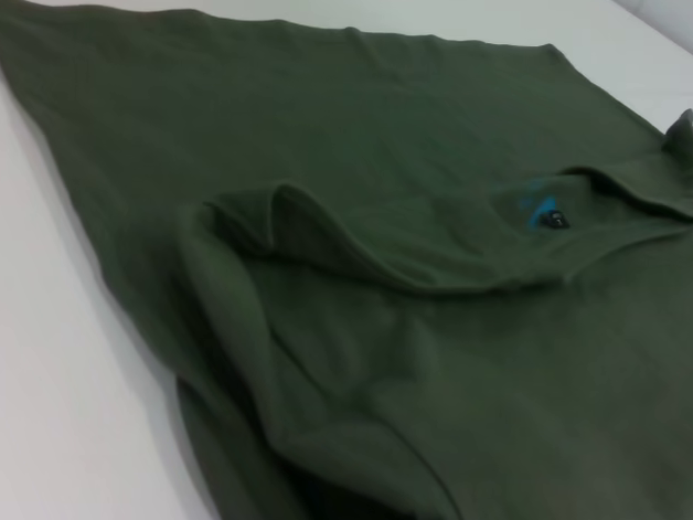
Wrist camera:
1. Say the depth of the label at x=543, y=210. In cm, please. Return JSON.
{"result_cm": 40.2}
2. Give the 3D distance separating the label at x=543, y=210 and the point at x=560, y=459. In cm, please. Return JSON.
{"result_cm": 18.4}
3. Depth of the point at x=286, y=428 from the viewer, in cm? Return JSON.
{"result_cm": 22.5}
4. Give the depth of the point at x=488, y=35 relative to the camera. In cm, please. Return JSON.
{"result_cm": 61.1}
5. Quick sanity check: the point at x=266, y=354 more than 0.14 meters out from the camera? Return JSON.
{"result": true}
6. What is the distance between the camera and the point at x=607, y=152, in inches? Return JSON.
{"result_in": 19.7}
